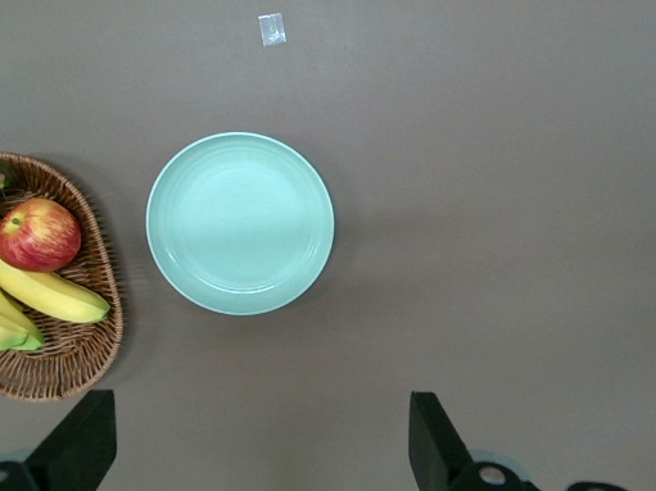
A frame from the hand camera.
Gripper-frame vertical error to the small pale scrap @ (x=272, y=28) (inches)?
Up by 8.8 inches.

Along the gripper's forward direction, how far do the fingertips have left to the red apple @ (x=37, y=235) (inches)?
12.4 inches.

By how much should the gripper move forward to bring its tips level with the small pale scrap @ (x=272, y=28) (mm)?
370 millimetres.

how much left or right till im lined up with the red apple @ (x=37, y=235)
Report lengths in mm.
Left by 239 millimetres.

